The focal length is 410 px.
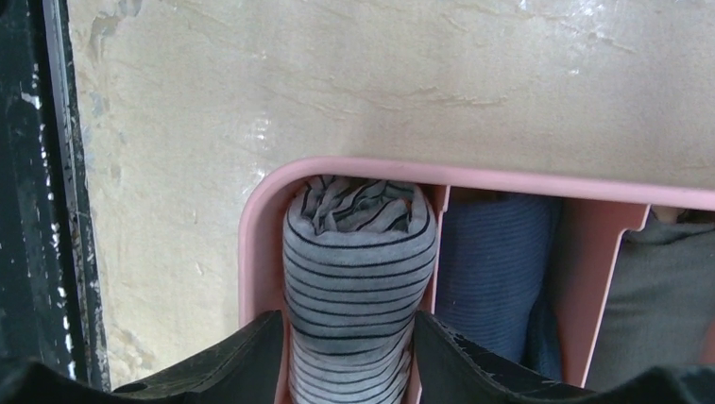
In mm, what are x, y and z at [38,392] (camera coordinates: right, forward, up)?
(-27, 34, -16)

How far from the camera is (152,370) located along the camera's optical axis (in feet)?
0.818

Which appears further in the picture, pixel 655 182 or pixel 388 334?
pixel 655 182

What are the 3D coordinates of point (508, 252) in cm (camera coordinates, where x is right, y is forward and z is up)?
(5.7, 15.4, -1.9)

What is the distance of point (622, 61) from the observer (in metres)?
0.186

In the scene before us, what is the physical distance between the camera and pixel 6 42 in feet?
0.687

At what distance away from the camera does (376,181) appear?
13.9cm

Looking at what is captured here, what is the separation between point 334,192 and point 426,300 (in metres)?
0.052

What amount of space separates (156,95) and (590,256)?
0.699 ft

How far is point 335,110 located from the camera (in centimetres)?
20.3

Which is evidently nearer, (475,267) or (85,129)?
(475,267)

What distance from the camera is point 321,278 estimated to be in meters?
0.127

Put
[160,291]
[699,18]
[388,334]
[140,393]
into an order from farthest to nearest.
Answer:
[160,291]
[699,18]
[388,334]
[140,393]

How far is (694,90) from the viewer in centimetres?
18.5

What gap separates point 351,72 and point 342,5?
30 mm

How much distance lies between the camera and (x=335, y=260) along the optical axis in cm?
12.5

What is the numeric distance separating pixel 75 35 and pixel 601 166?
10.61 inches

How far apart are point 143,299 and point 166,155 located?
0.292 feet

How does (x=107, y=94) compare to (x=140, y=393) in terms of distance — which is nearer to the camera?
(x=140, y=393)

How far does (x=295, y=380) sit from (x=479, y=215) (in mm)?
93

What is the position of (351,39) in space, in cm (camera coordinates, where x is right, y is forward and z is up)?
(-0.3, 19.5, 7.7)

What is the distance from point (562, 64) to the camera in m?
0.188

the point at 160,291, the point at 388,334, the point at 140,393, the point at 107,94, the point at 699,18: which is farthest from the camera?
the point at 160,291
